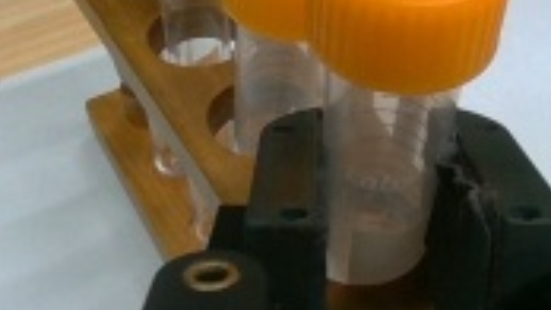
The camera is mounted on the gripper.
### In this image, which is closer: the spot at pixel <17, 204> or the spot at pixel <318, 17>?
The spot at pixel <318, 17> is nearer.

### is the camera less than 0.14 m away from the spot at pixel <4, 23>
nope

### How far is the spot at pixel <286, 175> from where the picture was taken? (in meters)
It's 0.084 m away.

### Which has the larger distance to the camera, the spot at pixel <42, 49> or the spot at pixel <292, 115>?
The spot at pixel <42, 49> is further.

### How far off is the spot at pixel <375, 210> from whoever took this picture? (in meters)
The spot at pixel <375, 210> sits about 0.083 m away.

